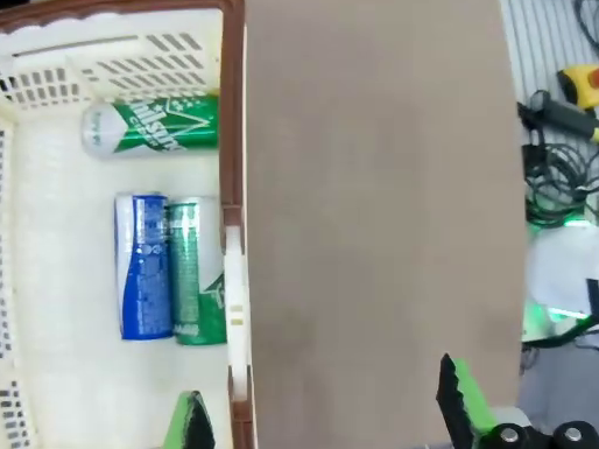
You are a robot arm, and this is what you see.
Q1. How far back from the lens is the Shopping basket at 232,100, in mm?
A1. 207 millimetres

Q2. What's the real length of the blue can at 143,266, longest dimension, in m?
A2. 0.126 metres

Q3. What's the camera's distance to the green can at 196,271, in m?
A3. 0.363 metres

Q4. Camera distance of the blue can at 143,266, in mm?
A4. 350 millimetres

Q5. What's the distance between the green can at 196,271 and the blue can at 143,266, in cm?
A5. 4.7 centimetres

